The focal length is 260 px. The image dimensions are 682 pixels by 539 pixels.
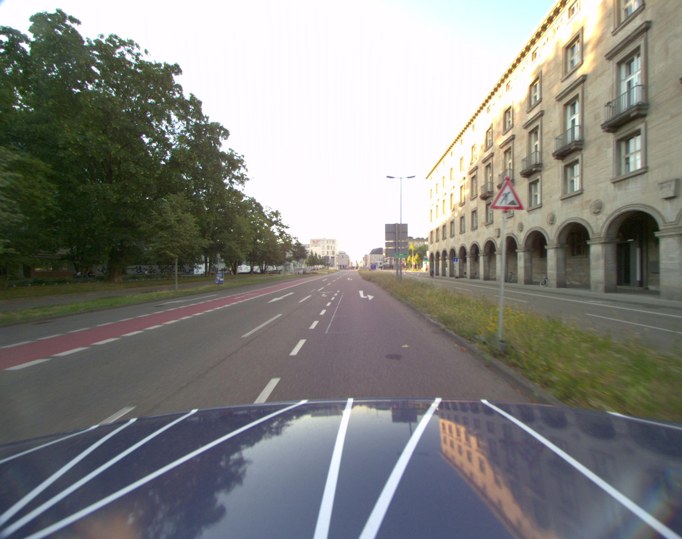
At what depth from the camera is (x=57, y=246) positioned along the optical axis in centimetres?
1854

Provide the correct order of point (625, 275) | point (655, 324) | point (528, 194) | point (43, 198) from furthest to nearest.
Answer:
point (528, 194) → point (625, 275) → point (43, 198) → point (655, 324)

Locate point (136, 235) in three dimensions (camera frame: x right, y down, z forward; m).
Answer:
(-14.84, -2.46, 19.58)

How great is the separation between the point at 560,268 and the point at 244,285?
26.6 m

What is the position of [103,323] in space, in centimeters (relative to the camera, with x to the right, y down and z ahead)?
(-809, 185, 921)

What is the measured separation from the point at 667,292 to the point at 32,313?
91.8ft

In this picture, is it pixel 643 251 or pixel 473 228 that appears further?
pixel 473 228

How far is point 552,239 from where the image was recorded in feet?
61.7

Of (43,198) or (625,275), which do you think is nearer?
(43,198)

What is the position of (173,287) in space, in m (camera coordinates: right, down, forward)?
(-14.29, 1.58, 22.82)

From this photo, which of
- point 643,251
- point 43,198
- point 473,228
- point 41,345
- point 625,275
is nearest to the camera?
point 41,345

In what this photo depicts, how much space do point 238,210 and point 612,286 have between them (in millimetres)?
36752

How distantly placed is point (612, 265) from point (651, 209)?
12.0 ft

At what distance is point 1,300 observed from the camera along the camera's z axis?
13346mm

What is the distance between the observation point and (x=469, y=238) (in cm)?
3309

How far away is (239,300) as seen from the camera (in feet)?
47.6

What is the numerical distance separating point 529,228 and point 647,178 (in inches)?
355

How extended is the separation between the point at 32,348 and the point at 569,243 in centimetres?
3087

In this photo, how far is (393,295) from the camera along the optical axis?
44.8ft

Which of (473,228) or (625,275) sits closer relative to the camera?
(625,275)

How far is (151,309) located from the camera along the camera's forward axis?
12.1 m

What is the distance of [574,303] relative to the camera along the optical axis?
12.5 m

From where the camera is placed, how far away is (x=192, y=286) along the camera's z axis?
2500 centimetres
